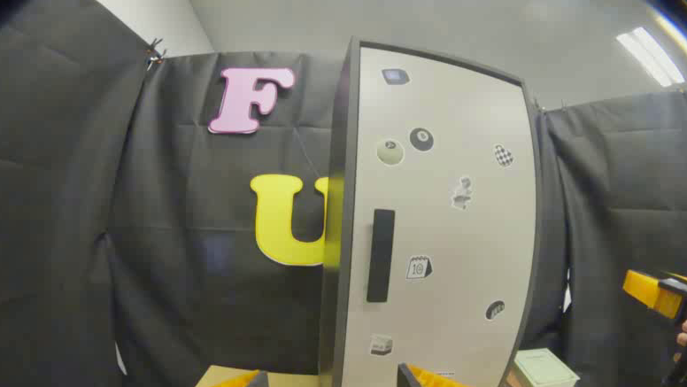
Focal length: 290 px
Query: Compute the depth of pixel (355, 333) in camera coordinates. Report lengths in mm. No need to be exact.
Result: About 393 mm
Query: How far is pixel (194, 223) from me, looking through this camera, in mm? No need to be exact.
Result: About 860 mm
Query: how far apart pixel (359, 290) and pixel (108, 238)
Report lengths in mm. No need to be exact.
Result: About 944 mm
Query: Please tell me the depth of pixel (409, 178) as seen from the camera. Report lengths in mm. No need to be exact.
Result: About 437 mm
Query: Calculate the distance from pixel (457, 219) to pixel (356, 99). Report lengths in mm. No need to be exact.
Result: About 277 mm
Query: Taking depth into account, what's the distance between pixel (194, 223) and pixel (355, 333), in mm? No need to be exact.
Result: About 718 mm
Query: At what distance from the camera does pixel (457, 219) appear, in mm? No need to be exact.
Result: About 439 mm
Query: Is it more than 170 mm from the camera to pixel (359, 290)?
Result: Yes
